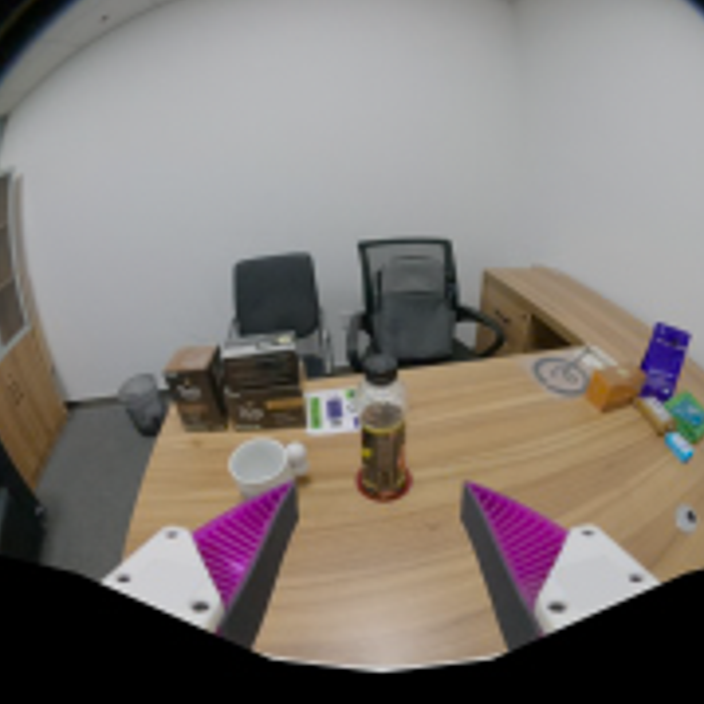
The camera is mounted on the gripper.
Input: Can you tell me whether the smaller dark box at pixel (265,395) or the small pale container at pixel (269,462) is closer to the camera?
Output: The small pale container
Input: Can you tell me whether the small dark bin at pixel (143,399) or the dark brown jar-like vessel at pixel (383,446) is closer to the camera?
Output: The dark brown jar-like vessel
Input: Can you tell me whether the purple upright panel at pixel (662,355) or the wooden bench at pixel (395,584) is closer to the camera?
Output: The wooden bench
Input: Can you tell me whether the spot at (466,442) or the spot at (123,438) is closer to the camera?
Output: The spot at (466,442)
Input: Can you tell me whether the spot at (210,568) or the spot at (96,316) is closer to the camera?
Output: The spot at (210,568)
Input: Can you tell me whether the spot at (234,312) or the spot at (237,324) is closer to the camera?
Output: The spot at (237,324)
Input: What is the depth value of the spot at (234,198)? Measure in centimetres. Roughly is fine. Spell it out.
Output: One hundred fifty-five centimetres
